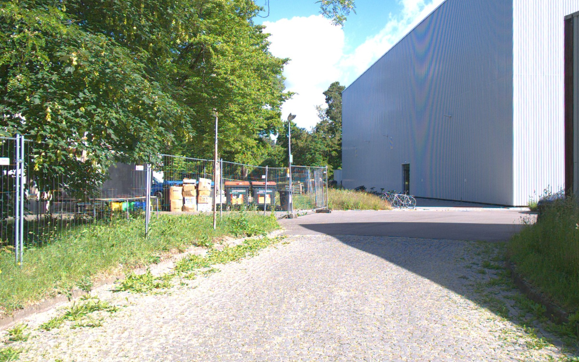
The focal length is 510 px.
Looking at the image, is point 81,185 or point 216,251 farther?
point 81,185

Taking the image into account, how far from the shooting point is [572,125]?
13615 millimetres

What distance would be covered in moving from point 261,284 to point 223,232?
5.34m

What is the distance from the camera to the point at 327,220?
63.1ft

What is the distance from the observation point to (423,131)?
42.8 m

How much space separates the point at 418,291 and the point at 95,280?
457 cm

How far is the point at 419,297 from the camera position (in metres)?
6.67

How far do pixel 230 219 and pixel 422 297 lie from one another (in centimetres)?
764

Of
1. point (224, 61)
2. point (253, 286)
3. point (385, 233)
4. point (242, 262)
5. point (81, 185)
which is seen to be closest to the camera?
point (253, 286)

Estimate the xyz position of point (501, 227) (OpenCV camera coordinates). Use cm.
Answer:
(720, 151, 1713)

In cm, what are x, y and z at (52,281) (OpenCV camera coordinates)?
(-303, 123, 652)

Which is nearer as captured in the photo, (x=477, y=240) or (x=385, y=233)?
(x=477, y=240)

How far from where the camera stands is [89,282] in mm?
7008

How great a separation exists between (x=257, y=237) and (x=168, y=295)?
270 inches

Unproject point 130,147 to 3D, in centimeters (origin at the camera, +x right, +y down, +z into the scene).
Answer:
(-277, -55, 885)

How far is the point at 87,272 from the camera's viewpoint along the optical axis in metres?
7.34

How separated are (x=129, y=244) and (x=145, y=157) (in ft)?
4.83

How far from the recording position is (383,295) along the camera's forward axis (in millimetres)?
6679

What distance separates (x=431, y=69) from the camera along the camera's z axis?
41.0 meters

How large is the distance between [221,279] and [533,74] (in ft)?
87.2

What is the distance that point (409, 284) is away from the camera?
751 cm

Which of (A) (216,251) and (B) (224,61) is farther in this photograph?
(B) (224,61)

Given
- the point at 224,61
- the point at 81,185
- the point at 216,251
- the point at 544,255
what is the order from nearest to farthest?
the point at 544,255, the point at 216,251, the point at 81,185, the point at 224,61
